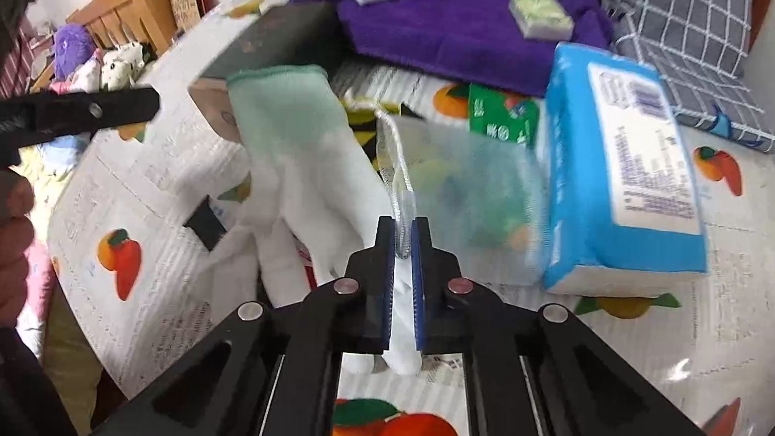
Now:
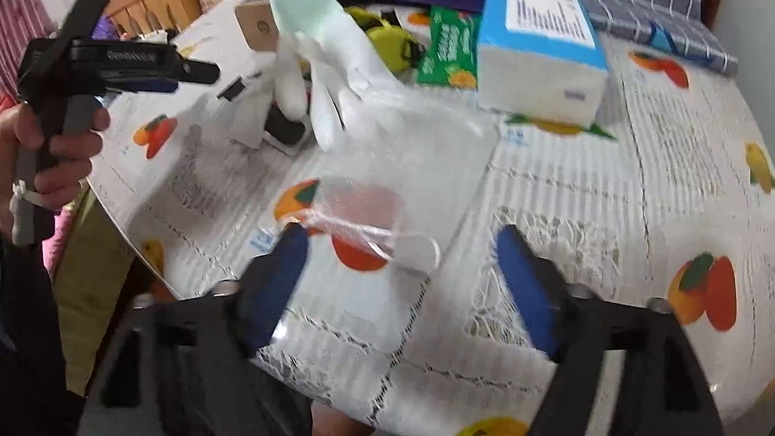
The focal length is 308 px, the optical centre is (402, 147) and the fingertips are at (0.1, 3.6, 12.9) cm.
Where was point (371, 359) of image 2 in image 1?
out of view
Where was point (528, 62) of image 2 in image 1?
[629, 274]
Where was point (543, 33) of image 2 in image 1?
[655, 225]
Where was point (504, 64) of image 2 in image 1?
[601, 276]
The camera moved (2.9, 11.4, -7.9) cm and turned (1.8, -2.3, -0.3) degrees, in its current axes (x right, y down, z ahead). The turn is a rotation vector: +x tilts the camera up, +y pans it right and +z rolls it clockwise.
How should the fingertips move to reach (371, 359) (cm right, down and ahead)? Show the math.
Same point in image 1: out of view, so can't triangulate
Depth by eye ≈ 12.1 cm
Right of the camera ≈ -1.5 cm
Down from the camera ≈ 10.1 cm
Offset = (right, down, depth) − fingertips = (-1.5, 10.1, 12.1) − (0.1, 3.6, 12.9) = (-1.6, 6.5, -0.8) cm
Between the fingers? no
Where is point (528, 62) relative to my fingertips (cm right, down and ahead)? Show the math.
Same point in image 1: (629, 274)
Lens distortion: too large to triangulate
Depth by eye ≈ 17.5 cm
Right of the camera ≈ 7.8 cm
Down from the camera ≈ -5.3 cm
Offset = (right, down, depth) − fingertips = (7.8, -5.3, 17.5) − (0.1, 3.6, 12.9) = (7.7, -8.9, 4.6) cm
Between the fingers? no
